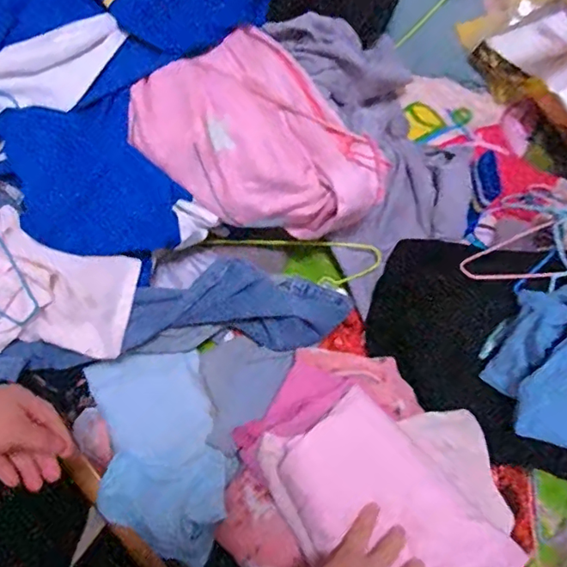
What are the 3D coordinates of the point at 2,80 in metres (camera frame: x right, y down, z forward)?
(-0.323, -0.233, 0.571)

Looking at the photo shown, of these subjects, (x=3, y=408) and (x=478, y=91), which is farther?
(x=478, y=91)

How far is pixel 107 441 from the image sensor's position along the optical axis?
2.097 feet

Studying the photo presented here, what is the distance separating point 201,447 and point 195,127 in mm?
378

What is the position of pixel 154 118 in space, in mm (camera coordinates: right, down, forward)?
(-153, -193, 601)

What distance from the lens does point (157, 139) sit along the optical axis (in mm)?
599

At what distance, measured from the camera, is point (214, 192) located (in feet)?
1.998

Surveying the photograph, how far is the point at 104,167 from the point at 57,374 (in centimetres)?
26.3

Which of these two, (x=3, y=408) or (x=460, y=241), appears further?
(x=460, y=241)

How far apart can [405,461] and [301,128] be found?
389 mm

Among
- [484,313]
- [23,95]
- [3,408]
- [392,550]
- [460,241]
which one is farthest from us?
[460,241]

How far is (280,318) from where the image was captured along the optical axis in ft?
2.066

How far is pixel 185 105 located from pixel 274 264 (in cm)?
25.5

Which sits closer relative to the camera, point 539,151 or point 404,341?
point 404,341

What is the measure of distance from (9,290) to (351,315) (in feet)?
1.394

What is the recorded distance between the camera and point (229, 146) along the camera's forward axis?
0.602m

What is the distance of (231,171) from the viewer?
60.4 centimetres

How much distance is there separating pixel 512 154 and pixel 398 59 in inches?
8.65

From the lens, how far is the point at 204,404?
0.659 m

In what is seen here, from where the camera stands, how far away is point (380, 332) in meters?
0.723

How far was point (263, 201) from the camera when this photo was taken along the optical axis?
2.014 feet

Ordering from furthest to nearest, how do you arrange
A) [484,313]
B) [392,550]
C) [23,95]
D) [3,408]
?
[484,313]
[23,95]
[392,550]
[3,408]

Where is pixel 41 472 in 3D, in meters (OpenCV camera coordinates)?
(-0.206, 0.161, 0.429)
